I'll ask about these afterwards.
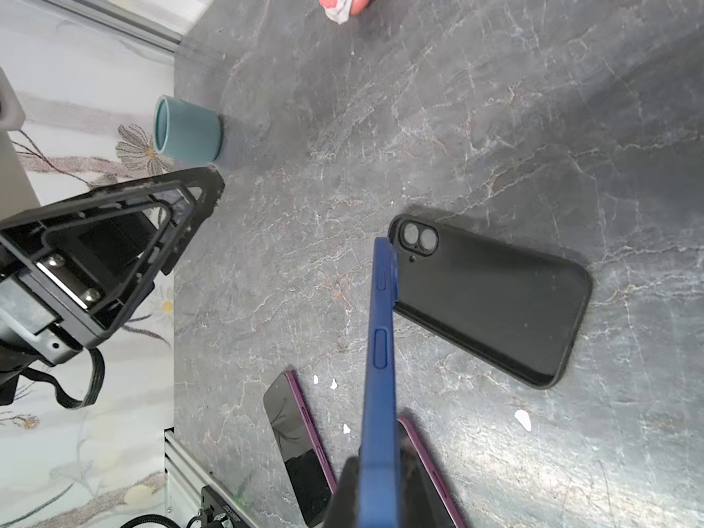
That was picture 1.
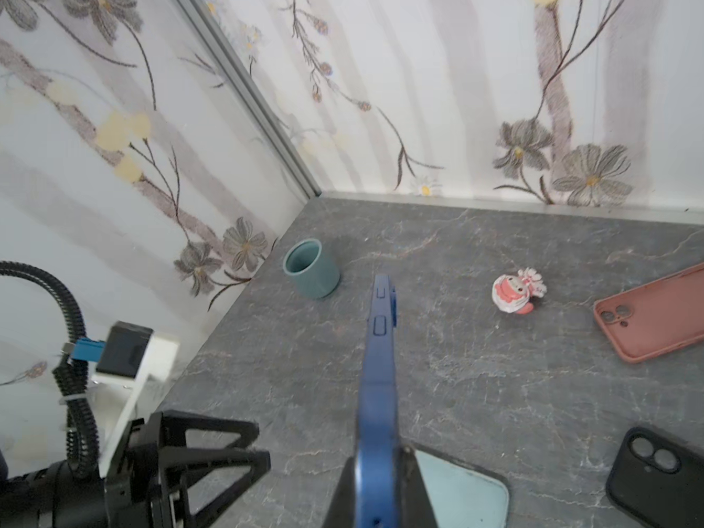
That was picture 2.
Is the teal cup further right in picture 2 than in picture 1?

Yes.

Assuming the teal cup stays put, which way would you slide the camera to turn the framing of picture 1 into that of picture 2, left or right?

Left.

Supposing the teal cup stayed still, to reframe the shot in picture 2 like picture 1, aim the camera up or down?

Down.

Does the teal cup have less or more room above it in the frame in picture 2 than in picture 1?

More.

